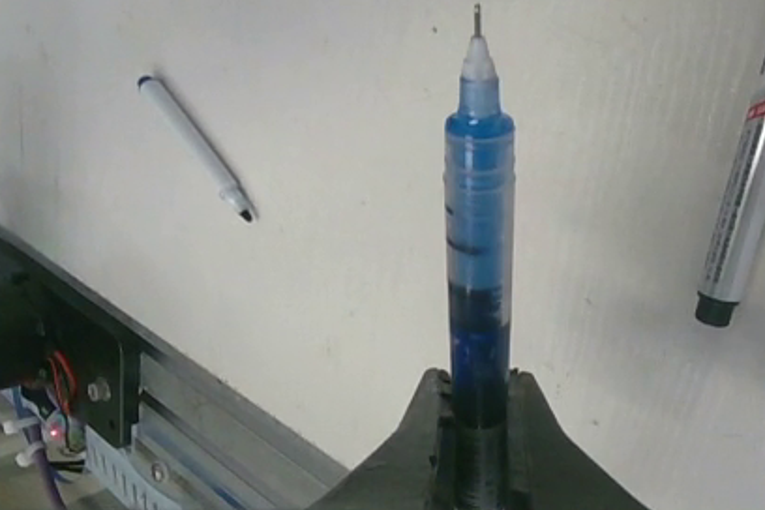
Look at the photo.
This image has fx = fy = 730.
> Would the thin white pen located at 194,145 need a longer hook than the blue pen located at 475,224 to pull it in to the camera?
Yes
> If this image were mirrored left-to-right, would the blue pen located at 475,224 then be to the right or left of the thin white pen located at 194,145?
Left
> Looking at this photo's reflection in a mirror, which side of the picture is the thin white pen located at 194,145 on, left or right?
Right
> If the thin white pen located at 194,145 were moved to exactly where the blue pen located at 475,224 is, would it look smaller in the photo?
No
